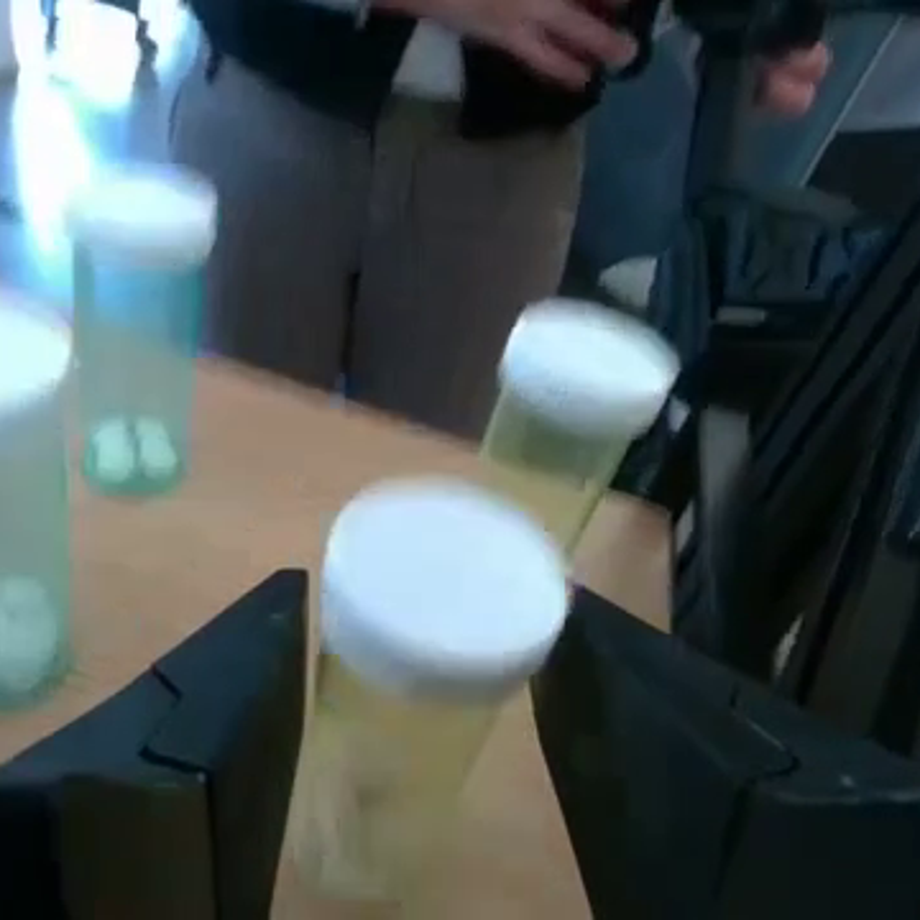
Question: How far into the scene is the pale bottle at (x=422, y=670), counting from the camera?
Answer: 7.9 centimeters

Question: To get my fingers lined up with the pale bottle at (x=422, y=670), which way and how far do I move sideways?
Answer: 0.3 centimeters left

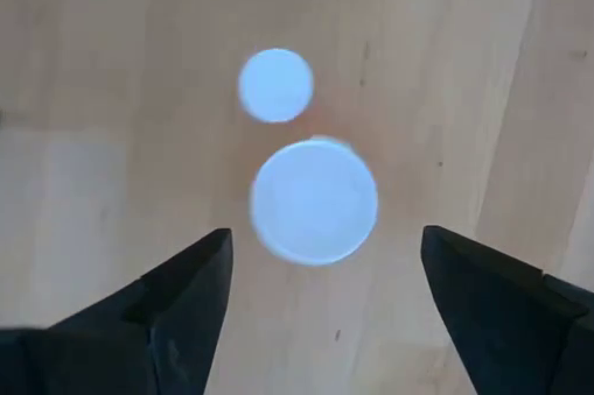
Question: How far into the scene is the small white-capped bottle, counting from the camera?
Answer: 13.8 centimeters

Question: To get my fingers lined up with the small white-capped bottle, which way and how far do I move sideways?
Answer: 1.7 centimeters left

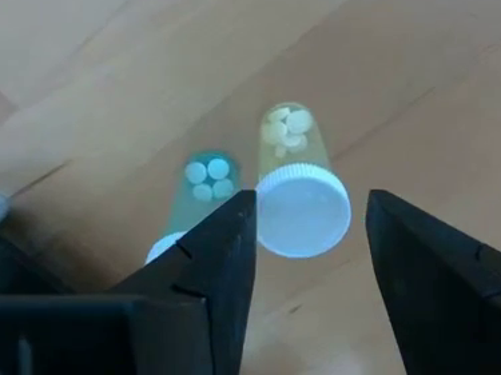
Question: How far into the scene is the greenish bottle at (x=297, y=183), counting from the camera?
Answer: 10.6 centimeters

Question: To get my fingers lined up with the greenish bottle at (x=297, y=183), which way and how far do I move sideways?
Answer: 0.3 centimeters left

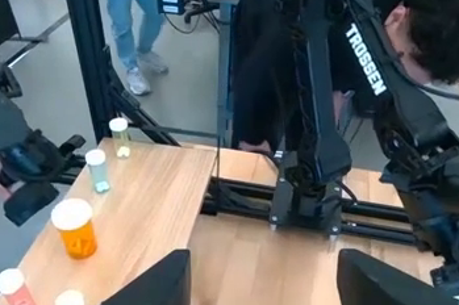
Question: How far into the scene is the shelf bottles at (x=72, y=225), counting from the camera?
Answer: 49.4 centimeters

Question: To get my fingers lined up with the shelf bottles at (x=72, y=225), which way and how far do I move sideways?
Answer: 18.2 centimeters left

